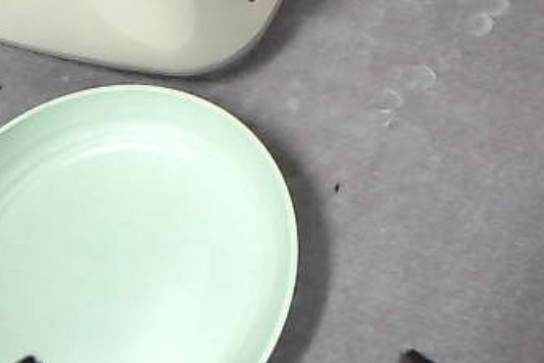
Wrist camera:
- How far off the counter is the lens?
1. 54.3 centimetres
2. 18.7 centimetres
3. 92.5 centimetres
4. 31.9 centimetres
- 4
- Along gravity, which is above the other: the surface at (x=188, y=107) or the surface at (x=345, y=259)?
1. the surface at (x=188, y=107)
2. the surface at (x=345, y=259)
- 1
